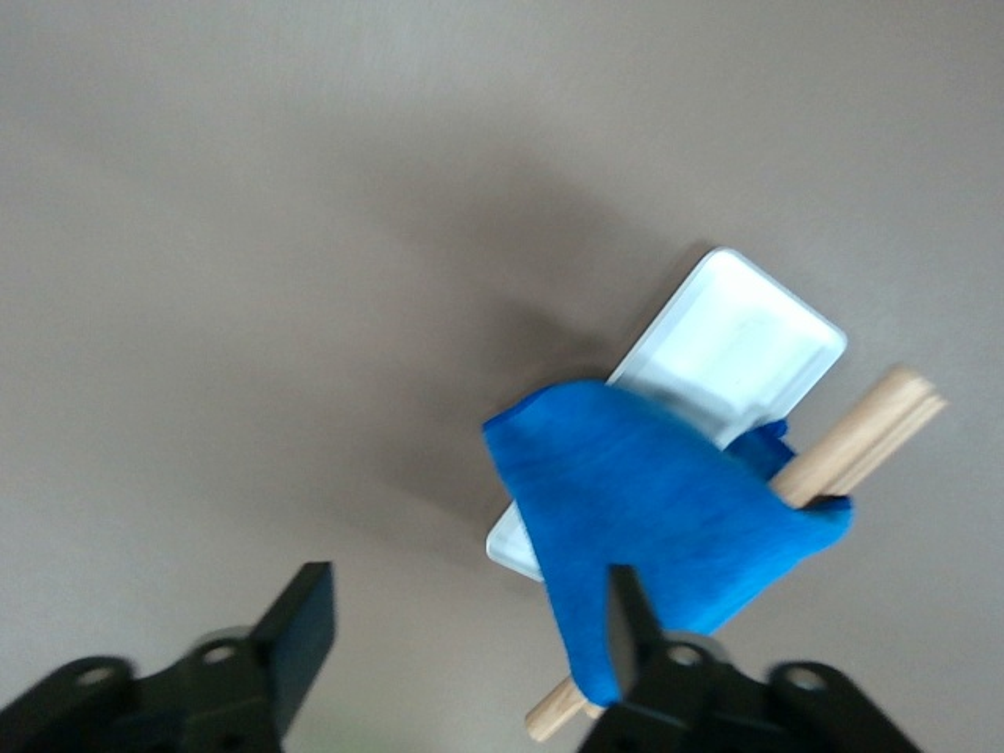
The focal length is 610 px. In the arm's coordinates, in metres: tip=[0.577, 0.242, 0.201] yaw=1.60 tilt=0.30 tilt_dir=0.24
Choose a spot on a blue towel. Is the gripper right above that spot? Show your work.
Blue towel: pixel (615, 482)
Spot straight below the gripper: (464, 359)
Gap right in the picture ~ 0.073 m
Gap up in the picture ~ -0.042 m
Picture right, in the arm's axes = (cos(yaw), sin(yaw)) = (cos(1.60), sin(1.60)) = (-0.029, 1.000)
Picture up, in the arm's axes = (-sin(yaw), cos(yaw)) = (-1.000, -0.029)
Move = gap right * picture right + gap up * picture up = 0.073 * (-0.029, 1.000) + (-0.042) * (-1.000, -0.029) = (0.040, 0.074) m
Target = tip + move = (0.577, 0.242) + (0.040, 0.074) = (0.617, 0.316) m
Length of the move = sqrt(0.040**2 + 0.074**2) = 0.084 m
Lined up (within 0.02 m)? 0.084 >= 0.02, so no
